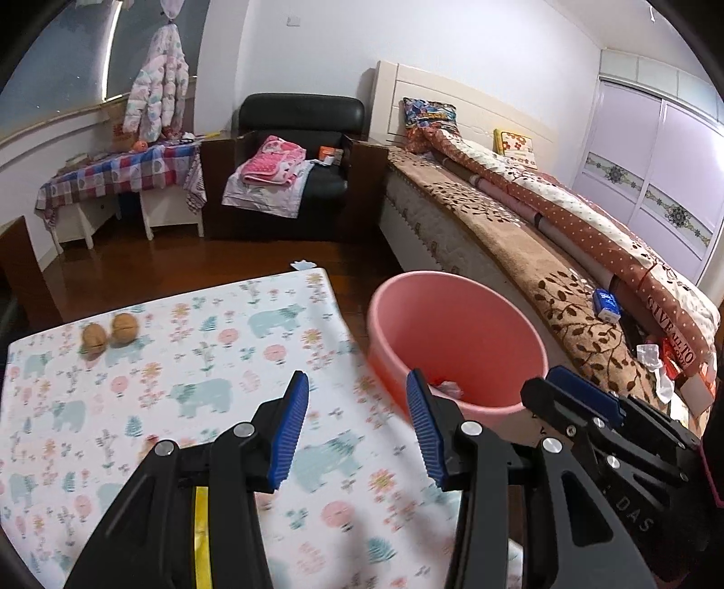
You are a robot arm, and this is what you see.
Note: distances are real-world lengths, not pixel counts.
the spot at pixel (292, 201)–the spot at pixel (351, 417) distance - 117.0 cm
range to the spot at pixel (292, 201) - 120.2 cm
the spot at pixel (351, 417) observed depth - 23.5 cm
